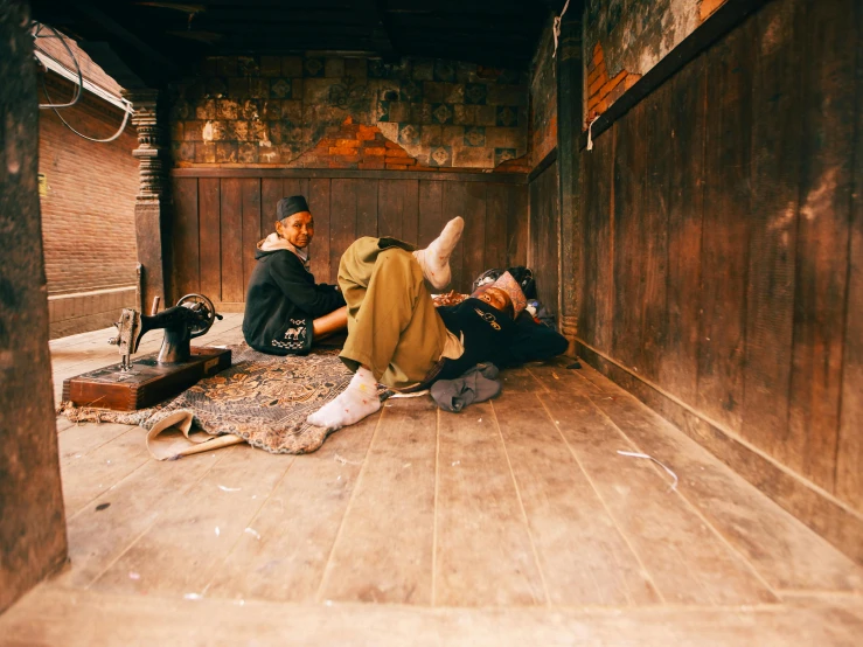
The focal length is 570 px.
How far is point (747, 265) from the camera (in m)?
1.491
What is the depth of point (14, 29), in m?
1.033
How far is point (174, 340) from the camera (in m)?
2.164
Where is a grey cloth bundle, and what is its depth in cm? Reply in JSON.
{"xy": [467, 388], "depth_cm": 209.3}
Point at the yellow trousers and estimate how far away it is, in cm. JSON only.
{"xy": [389, 313], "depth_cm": 187.1}
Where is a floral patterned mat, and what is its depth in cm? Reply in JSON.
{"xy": [250, 399], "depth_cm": 204.9}
